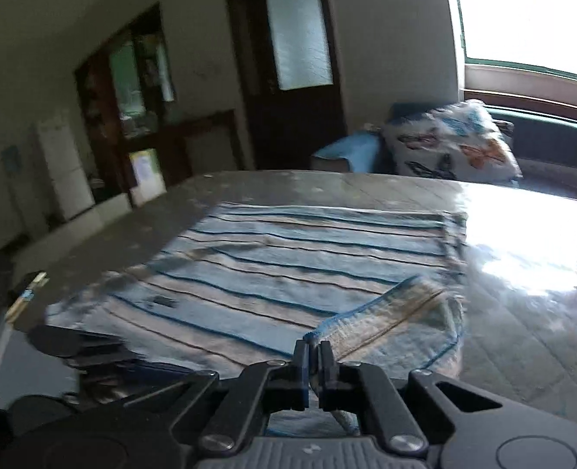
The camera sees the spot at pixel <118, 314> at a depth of 32cm.
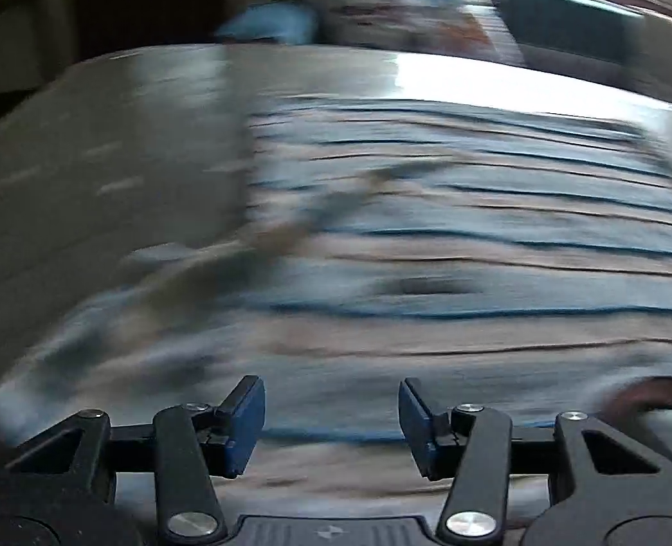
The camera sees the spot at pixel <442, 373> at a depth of 20cm.
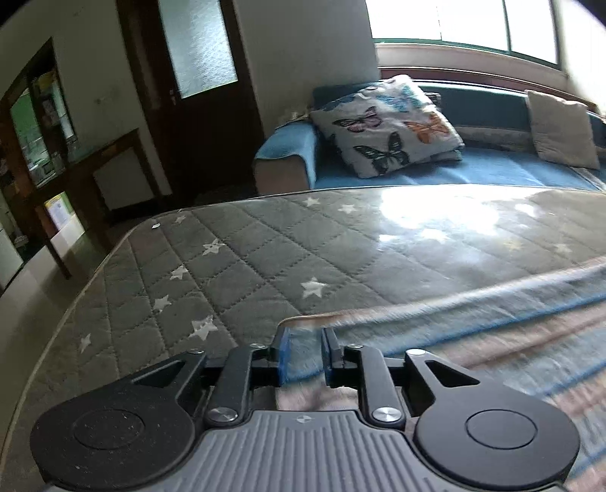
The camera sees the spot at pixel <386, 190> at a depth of 36cm.
